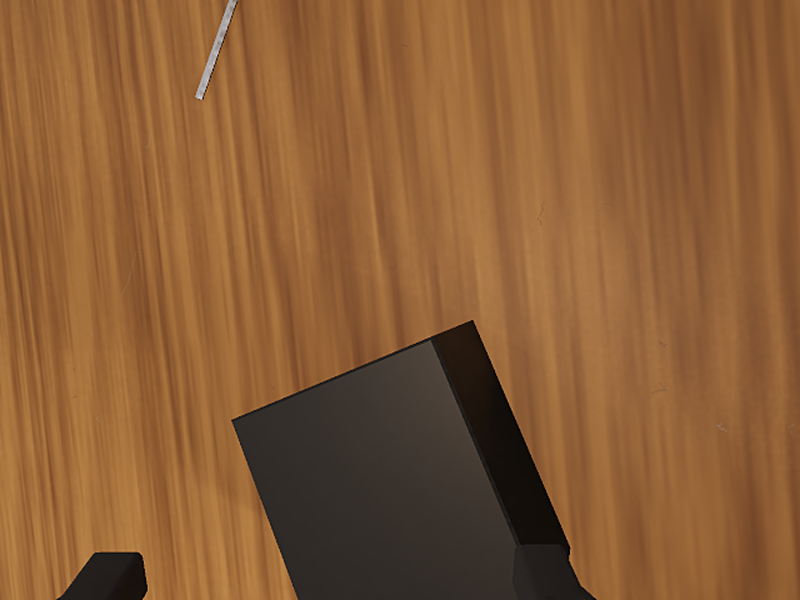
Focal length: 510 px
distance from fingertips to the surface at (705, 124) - 14.8 cm
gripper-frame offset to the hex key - left 5.6 cm / up 11.4 cm / forward 14.6 cm
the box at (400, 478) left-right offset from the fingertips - right 1.4 cm
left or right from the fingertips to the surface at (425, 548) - right
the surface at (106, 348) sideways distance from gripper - left 12.1 cm
